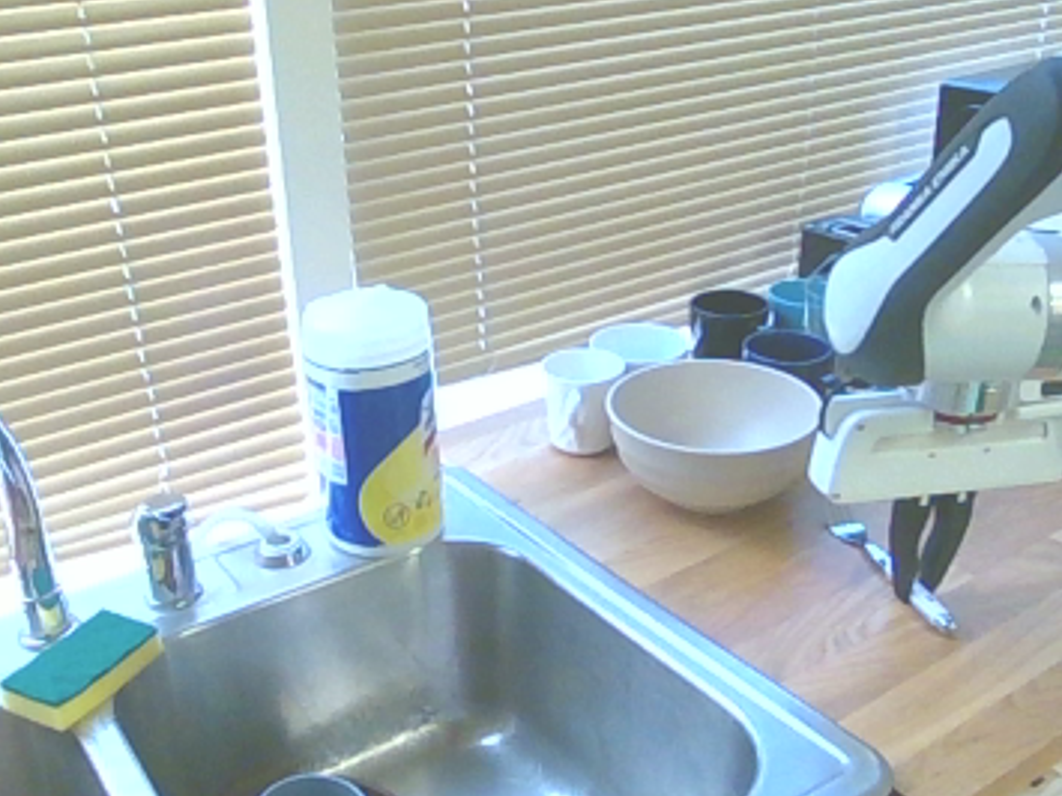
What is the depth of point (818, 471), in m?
0.857
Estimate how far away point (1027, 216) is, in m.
0.589
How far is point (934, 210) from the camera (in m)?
0.633
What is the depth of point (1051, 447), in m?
0.866
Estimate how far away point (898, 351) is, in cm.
69.5
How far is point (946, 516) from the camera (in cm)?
88.4
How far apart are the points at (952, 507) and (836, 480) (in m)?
0.108
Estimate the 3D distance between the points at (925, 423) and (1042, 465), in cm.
10.9
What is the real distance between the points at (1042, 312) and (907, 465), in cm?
19.3
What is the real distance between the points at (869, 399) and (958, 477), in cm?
9.6
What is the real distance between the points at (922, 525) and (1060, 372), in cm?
20.9
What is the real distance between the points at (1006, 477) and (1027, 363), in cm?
19.8
